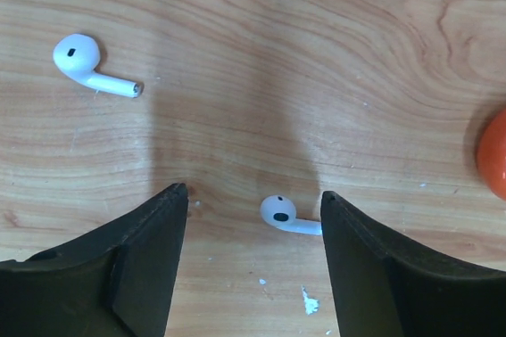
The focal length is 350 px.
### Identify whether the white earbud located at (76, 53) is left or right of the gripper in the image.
left

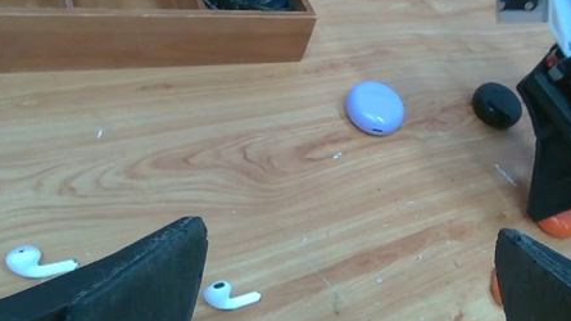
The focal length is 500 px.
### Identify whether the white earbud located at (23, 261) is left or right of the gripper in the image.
left

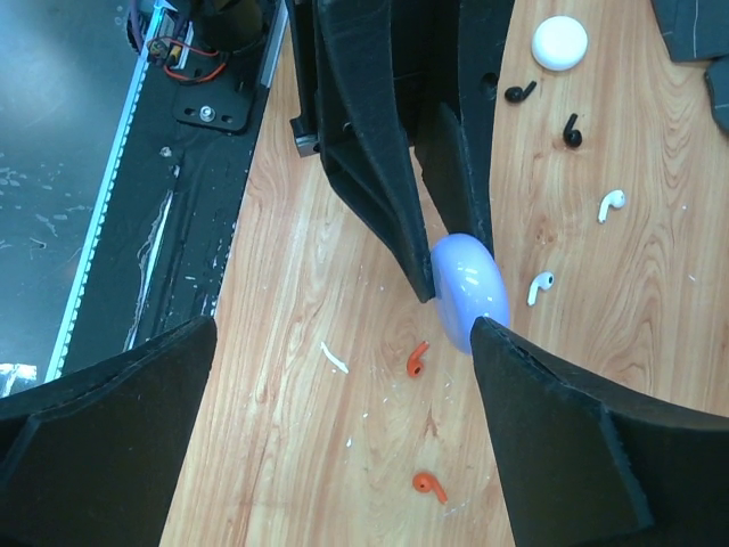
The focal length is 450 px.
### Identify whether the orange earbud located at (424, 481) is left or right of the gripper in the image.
right

